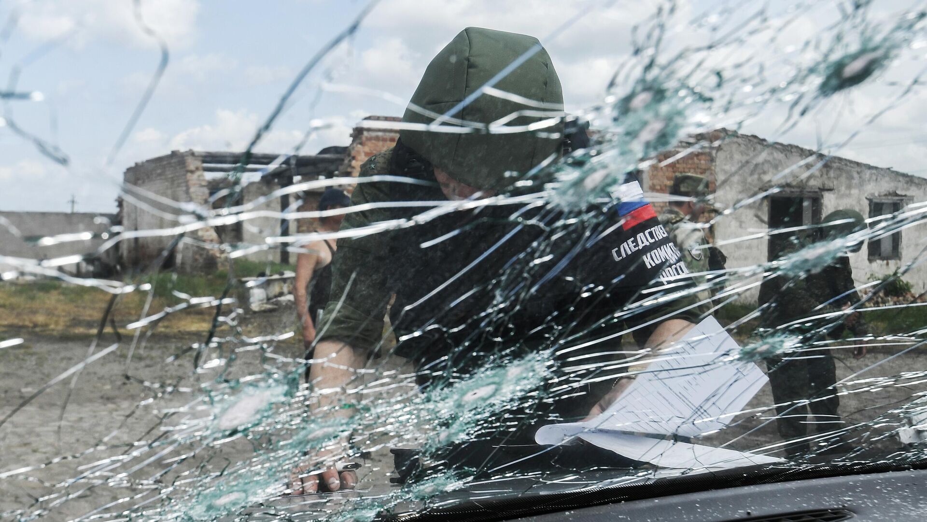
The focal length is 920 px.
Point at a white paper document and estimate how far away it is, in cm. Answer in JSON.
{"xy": [676, 406], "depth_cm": 115.0}
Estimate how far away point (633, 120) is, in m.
0.998
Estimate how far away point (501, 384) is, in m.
1.077
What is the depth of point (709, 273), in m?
1.108
